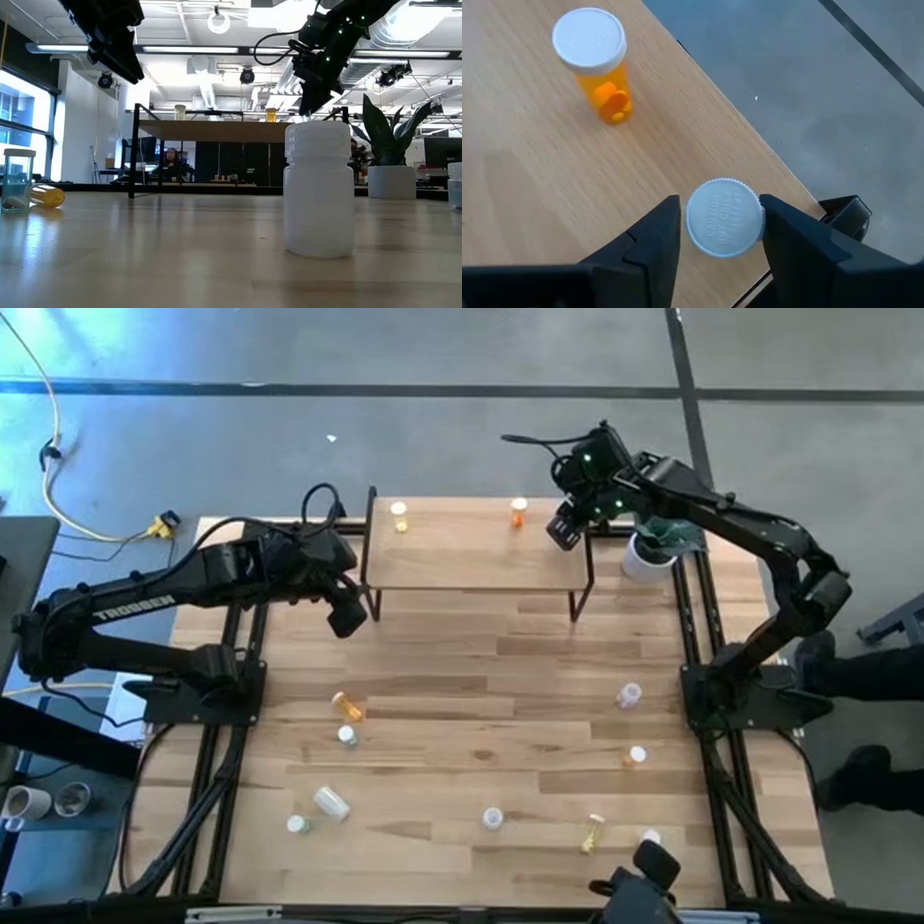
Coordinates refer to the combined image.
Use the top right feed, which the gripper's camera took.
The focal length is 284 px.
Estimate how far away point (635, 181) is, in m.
0.15
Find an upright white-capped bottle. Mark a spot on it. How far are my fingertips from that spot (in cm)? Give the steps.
Where the fingertips would meet: at (724, 205), depth ≈ 10.9 cm
Upright white-capped bottle: at (724, 217), depth ≈ 9.4 cm
Ahead = object depth − fingertip depth = 9.4 − 10.9 = -1.5 cm
Right of the fingertips ≈ -0.1 cm
Down from the fingertips ≈ 0.1 cm
Total distance = √(ahead² + right² + down²) = √((-1.5)² + (-0.1)² + 0.1²) = 1.5 cm
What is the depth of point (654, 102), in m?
0.17
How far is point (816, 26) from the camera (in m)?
1.12
